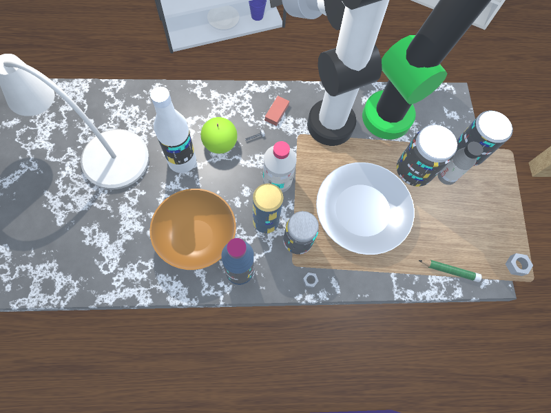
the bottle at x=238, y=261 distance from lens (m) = 0.7
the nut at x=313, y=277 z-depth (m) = 0.8
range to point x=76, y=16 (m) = 2.2
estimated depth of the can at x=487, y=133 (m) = 0.8
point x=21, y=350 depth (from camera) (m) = 1.6
